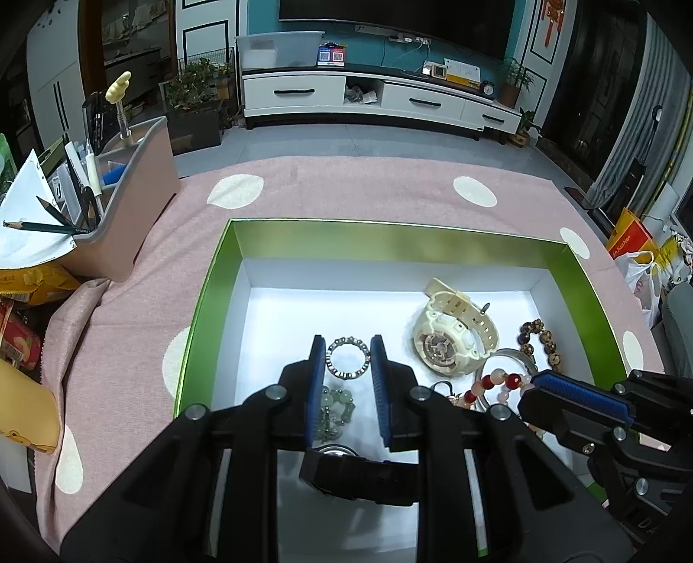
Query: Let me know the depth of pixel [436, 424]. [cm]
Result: 6.4
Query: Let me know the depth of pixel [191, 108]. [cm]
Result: 115.8
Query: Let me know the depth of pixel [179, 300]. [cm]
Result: 19.2
